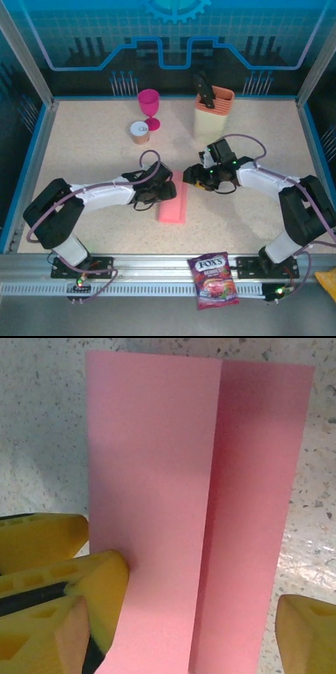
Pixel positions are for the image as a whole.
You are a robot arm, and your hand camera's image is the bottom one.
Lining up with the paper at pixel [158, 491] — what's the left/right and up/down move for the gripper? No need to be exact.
Left 0.01 metres, up 0.01 metres
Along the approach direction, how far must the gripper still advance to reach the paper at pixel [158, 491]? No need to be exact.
0.06 metres
